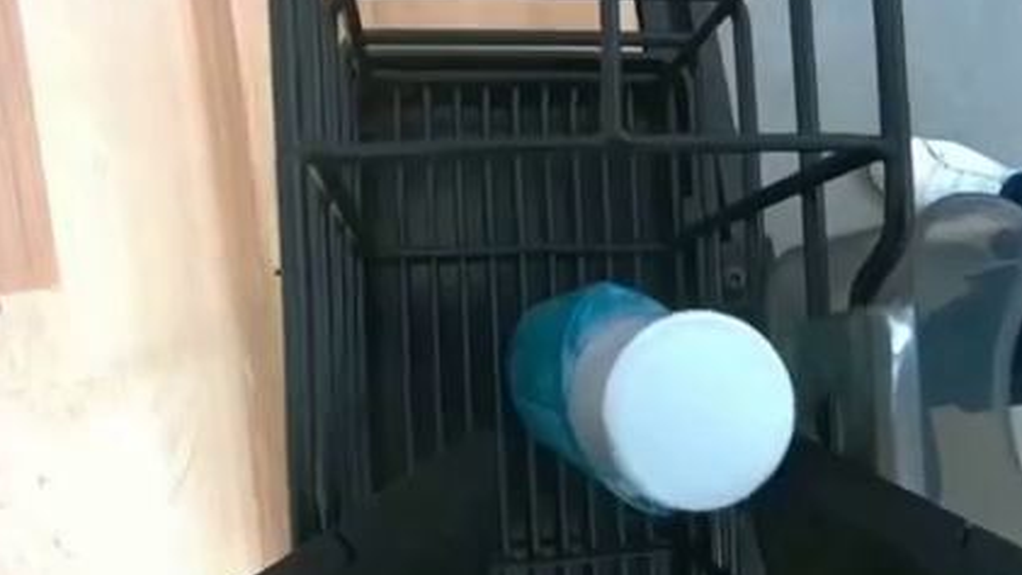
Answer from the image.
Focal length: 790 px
<question>Give your best guess for how wide the white cap is. Round it.</question>
<answer>approx. 2 cm</answer>
<question>What's the camera's distance to the white cap? Round it.</question>
<answer>approx. 8 cm</answer>
